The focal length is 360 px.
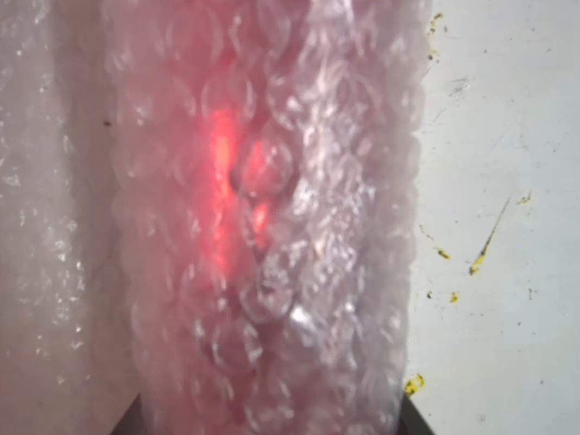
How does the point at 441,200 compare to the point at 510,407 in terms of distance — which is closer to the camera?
the point at 441,200

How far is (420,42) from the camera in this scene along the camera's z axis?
4.84 inches

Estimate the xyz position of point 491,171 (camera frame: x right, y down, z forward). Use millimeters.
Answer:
(73, -16, 139)

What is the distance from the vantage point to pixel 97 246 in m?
0.107

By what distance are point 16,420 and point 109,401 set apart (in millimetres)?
28

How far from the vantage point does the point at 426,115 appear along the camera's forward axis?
0.130 meters

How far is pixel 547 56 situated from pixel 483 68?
26mm

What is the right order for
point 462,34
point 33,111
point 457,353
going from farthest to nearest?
1. point 457,353
2. point 462,34
3. point 33,111

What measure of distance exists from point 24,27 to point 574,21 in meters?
0.183

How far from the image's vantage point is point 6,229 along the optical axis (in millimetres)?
100

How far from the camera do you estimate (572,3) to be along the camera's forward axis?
136 mm

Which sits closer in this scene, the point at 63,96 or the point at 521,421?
the point at 63,96

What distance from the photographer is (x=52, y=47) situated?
9.5 cm

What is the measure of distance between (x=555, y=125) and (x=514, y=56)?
0.098 ft

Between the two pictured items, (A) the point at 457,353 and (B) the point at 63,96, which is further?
(A) the point at 457,353

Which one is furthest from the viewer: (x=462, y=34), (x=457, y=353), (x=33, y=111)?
(x=457, y=353)

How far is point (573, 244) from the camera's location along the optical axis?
0.503ft

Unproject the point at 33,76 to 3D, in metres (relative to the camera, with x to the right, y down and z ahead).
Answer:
(-0.073, -0.037, 0.095)

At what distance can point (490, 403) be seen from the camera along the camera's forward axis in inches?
6.13

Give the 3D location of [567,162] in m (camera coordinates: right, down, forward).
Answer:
(0.104, -0.020, 0.147)

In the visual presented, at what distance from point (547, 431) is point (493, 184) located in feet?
0.337

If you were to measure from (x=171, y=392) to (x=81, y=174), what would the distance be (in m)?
0.066

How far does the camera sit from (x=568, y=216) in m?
0.151
